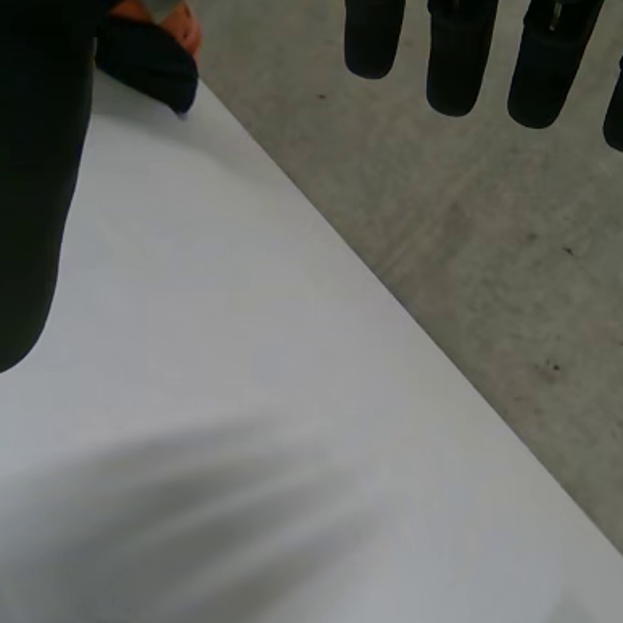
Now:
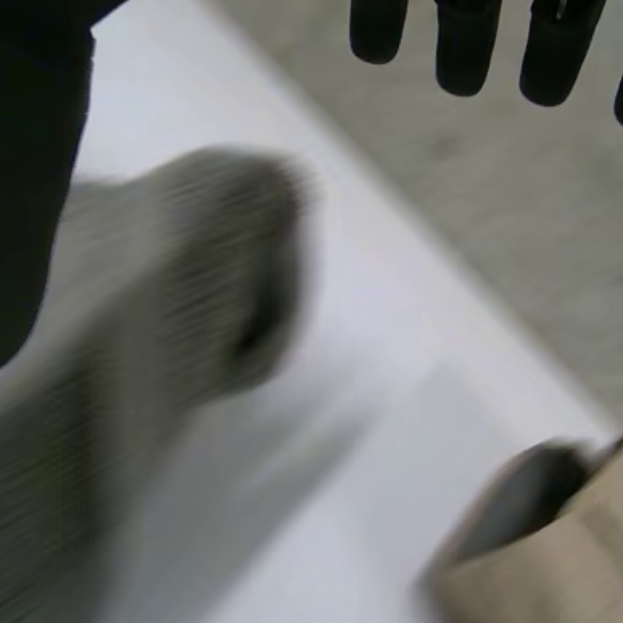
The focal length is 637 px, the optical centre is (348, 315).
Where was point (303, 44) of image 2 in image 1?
[421, 275]
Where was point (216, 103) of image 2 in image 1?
[356, 327]
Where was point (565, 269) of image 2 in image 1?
out of view
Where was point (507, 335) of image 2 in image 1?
[615, 564]
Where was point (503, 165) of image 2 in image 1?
[606, 394]
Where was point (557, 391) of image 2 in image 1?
out of view
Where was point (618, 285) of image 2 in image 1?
out of view
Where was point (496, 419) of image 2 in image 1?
out of view
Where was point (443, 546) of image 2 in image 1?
out of view
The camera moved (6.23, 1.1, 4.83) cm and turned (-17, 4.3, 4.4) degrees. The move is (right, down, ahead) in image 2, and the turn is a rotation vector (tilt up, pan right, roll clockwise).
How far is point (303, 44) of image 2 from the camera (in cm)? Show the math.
In image 1: (421, 275)
Lens distortion: small
Without the rotation = (421, 275) rotated by (17, -4.3, -4.4) degrees = (365, 72)
Shift in x = 365 − 303 = 62 px
Pixels from centre = 365 − 348 = 17 px
Depth = (focal length × move right − pixels from centre × move ahead) / shift = (637 × 6.23 − 17 × 4.83) / 62 = (3968.51 − 82.11) / 62 = 3886.4 / 62 = 62.7 cm
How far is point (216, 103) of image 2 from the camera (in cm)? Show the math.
In image 1: (356, 327)
Lens distortion: small
Without the rotation = (356, 327) rotated by (17, -4.3, -4.4) degrees = (301, 134)
Shift in x = 301 − 216 = 85 px
Pixels from centre = 301 − 348 = -47 px
Depth = (focal length × move right − pixels from centre × move ahead) / shift = (637 × 6.23 − (-47) × 4.83) / 85 = (3968.51 − (-227.01)) / 85 = 4195.52 / 85 = 49.4 cm
